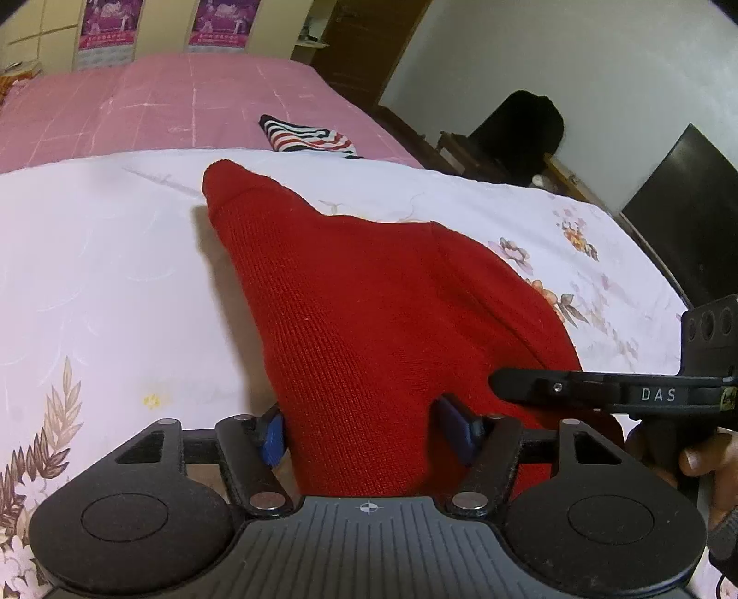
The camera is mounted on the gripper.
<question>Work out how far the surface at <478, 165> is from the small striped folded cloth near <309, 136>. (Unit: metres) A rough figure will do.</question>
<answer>1.33 metres</answer>
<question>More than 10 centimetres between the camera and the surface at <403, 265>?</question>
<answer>Yes</answer>
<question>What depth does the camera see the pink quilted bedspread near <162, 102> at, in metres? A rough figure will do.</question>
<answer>0.72 metres</answer>
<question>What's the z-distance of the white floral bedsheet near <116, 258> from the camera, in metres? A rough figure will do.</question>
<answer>0.16 metres</answer>
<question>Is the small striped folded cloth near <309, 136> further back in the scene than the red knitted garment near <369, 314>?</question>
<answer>Yes</answer>
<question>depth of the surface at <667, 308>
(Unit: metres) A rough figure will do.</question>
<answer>0.51 metres</answer>
